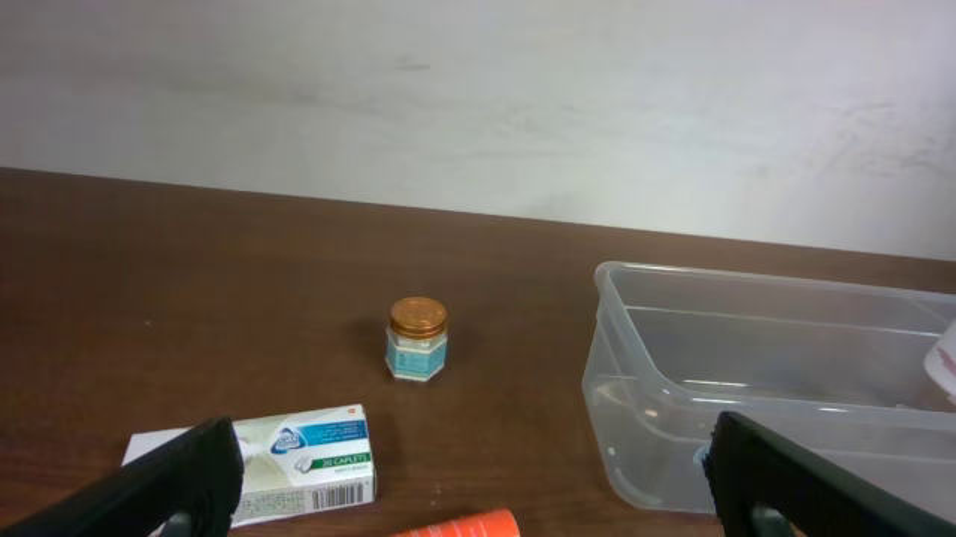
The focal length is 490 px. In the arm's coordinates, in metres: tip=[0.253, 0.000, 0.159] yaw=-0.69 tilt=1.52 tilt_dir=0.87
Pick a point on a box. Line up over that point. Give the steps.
Box: at (306, 448)
Spot straight below the gripper: below the picture
Error right in the picture ≈ -0.073 m
Error up in the picture ≈ 0.114 m
Picture right, in the arm's axes = (cos(yaw), sin(yaw)) = (cos(-0.69), sin(-0.69)) = (0.771, -0.637)
Picture up, in the arm's axes = (-sin(yaw), cos(yaw)) = (0.637, 0.771)
Move = error right × picture right + error up × picture up = -0.073 × (0.771, -0.637) + 0.114 × (0.637, 0.771) = (0.016, 0.134) m
Goal = tip + move = (0.253, 0.000) + (0.016, 0.134) = (0.269, 0.134) m
Length of the move = √(0.016² + 0.134²) = 0.135 m
Lined up already (within 0.02 m)? 0.135 ≥ 0.02, so no
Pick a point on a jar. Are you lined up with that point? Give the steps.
Jar: at (416, 330)
Spot straight below the gripper: below the picture
Error right in the picture ≈ -0.025 m
Error up in the picture ≈ 0.202 m
Picture right, in the arm's axes = (cos(yaw), sin(yaw)) = (cos(-0.69), sin(-0.69)) = (0.771, -0.637)
Picture up, in the arm's axes = (-sin(yaw), cos(yaw)) = (0.637, 0.771)
Move = error right × picture right + error up × picture up = -0.025 × (0.771, -0.637) + 0.202 × (0.637, 0.771) = (0.109, 0.172) m
Goal = tip + move = (0.253, 0.000) + (0.109, 0.172) = (0.362, 0.172) m
Length of the move = √(0.109² + 0.172²) = 0.204 m
Lined up (within 0.02 m)? 0.204 ≥ 0.02, so no
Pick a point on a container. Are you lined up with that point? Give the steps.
Container: at (792, 351)
Spot straight below the gripper: below the picture
Error right in the picture ≈ 0.260 m
Error up in the picture ≈ 0.225 m
Picture right, in the arm's axes = (cos(yaw), sin(yaw)) = (cos(-0.69), sin(-0.69)) = (0.771, -0.637)
Picture up, in the arm's axes = (-sin(yaw), cos(yaw)) = (0.637, 0.771)
Move = error right × picture right + error up × picture up = 0.260 × (0.771, -0.637) + 0.225 × (0.637, 0.771) = (0.344, 0.008) m
Goal = tip + move = (0.253, 0.000) + (0.344, 0.008) = (0.597, 0.008) m
Length of the move = √(0.344² + 0.008²) = 0.344 m
Lined up (within 0.02 m)? 0.344 ≥ 0.02, so no
